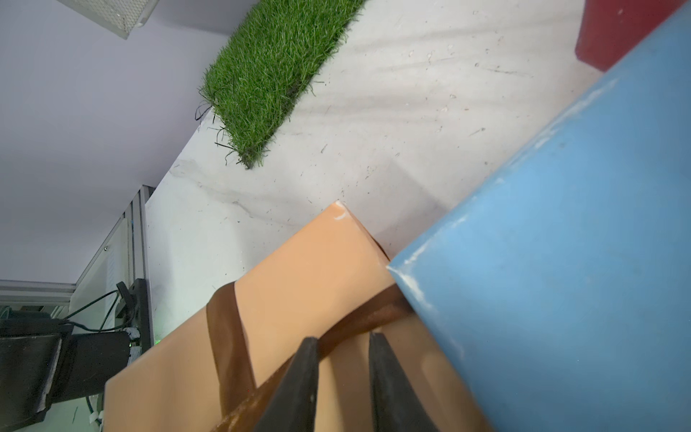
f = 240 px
[INFO] delta to the brown ribbon located at (387, 306) (gripper frame) (centimetres; use signs: + is right and up and forward): [1.8, 1.3, 0.8]
